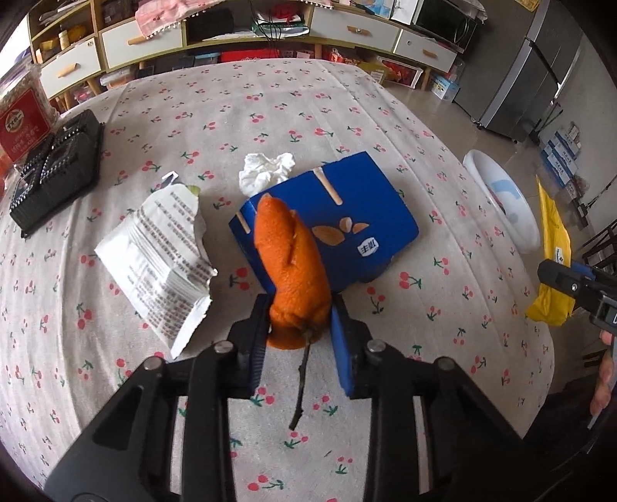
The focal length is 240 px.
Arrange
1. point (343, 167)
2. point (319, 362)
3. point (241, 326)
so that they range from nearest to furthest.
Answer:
point (241, 326) < point (319, 362) < point (343, 167)

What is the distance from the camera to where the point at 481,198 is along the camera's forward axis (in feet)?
0.68

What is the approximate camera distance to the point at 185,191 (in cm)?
11.1

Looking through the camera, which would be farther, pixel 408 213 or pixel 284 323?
pixel 408 213

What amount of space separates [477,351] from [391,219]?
118 millimetres

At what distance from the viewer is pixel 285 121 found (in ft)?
0.67

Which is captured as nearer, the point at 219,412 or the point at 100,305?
the point at 219,412

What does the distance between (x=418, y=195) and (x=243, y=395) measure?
0.19 meters

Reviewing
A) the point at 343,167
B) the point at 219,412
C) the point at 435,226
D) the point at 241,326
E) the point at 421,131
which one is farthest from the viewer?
the point at 421,131

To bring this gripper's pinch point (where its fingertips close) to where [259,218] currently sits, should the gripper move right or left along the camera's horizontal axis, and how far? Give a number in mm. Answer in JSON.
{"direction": "left", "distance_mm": 18}

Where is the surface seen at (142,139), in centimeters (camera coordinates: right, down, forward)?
(-14.8, -9.8, 17.4)

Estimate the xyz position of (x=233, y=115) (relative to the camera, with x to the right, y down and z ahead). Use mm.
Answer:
(-63, -124, 202)

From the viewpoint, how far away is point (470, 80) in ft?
3.20

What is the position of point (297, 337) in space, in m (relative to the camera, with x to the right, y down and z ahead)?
(0.000, 0.043, 0.102)

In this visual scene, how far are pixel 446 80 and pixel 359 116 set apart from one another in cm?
157.2

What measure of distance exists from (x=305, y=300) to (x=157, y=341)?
0.281 feet

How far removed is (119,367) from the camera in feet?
0.30

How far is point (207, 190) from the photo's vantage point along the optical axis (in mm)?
156

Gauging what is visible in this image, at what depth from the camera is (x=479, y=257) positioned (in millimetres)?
161

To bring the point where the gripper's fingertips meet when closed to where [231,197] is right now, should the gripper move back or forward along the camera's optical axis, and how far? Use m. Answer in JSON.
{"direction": "forward", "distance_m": 0.025}

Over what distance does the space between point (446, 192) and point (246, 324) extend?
0.678ft

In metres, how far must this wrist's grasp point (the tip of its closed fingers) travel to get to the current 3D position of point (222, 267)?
0.05

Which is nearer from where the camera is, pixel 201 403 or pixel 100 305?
pixel 201 403

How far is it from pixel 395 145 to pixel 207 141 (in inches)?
7.09

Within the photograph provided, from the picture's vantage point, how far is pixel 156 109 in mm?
199

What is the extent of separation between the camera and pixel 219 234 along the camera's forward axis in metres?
0.14

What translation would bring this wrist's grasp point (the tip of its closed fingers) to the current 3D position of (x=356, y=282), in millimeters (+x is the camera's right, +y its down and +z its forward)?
(35, -11, 7)
